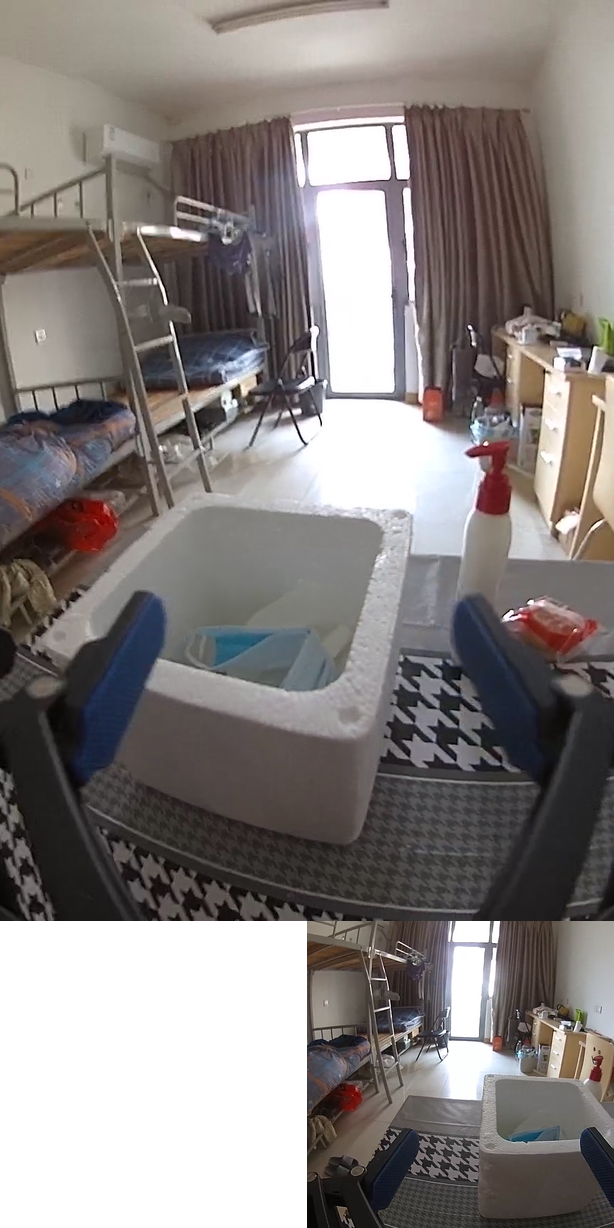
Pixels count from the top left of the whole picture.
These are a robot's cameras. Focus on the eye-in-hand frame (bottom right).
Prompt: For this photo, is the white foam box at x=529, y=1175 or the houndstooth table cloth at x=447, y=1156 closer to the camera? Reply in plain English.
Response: Comparing how far the white foam box at x=529, y=1175 and the houndstooth table cloth at x=447, y=1156 are from the camera, the nearer is the white foam box.

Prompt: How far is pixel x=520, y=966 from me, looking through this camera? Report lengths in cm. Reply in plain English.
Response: The camera is separated from pixel x=520, y=966 by 317.6 centimetres.

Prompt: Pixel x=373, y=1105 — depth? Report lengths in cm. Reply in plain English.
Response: Seen from the camera, pixel x=373, y=1105 lies at a depth of 182.3 centimetres.

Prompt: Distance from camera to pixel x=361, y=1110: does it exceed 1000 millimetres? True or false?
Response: true

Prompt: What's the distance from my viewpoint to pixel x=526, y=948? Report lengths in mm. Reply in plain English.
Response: Measured from the camera, pixel x=526, y=948 is 2994 millimetres away.

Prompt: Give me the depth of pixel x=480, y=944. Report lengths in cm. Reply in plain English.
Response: In camera coordinates, pixel x=480, y=944 has a depth of 320.1 centimetres.

